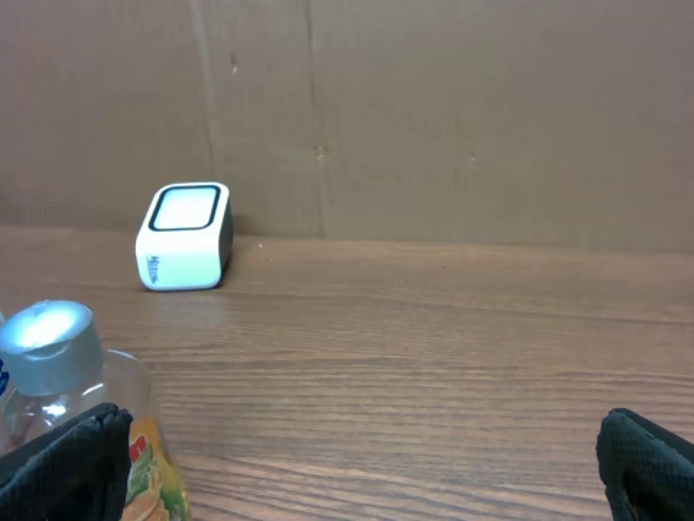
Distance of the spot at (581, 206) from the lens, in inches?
22.4
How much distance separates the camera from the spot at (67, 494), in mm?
79
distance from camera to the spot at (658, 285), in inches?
19.6
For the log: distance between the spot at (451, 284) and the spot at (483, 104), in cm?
21.7
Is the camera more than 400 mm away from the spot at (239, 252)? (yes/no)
Yes
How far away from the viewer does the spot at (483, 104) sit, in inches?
21.5
